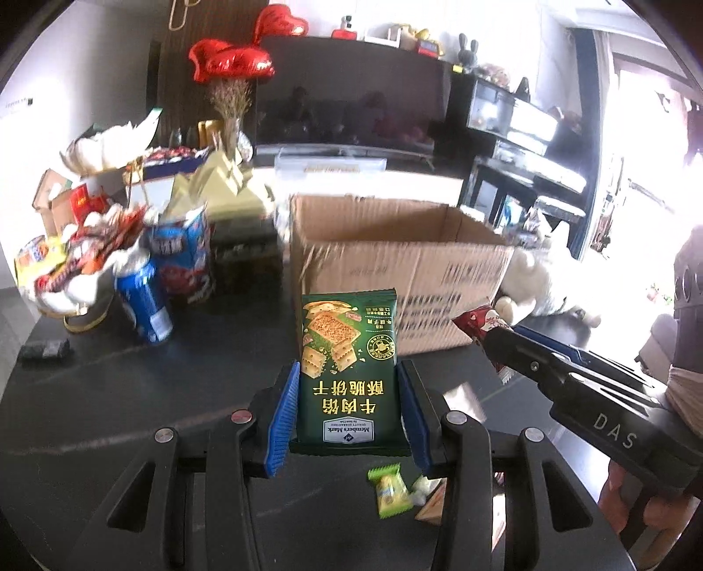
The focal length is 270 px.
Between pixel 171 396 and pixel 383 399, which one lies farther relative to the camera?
pixel 171 396

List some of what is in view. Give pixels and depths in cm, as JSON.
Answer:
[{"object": "green cracker packet", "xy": [349, 369], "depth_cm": 11.8}, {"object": "dark TV cabinet", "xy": [352, 88], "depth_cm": 120.2}, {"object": "open cardboard box", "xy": [422, 272], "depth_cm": 24.3}, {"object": "blue can", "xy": [147, 303], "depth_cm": 25.5}]

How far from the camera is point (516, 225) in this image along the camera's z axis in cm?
55.3

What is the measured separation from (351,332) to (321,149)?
160.1 centimetres

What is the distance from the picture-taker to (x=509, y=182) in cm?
153.1

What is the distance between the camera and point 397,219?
0.362m

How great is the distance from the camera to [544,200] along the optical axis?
4.352 feet

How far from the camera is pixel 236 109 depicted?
1.114 meters

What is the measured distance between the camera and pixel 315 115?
4.214 feet

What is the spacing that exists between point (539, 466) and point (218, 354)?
0.326 meters

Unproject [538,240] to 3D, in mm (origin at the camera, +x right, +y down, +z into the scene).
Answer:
(441, -135, 506)

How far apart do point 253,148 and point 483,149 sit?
1.327 metres

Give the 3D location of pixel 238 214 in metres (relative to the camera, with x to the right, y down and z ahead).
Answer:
(-0.181, -0.140, 0.406)

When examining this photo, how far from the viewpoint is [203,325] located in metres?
0.329

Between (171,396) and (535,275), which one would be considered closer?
(171,396)

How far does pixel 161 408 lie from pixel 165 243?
0.199 metres

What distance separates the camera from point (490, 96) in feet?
3.870
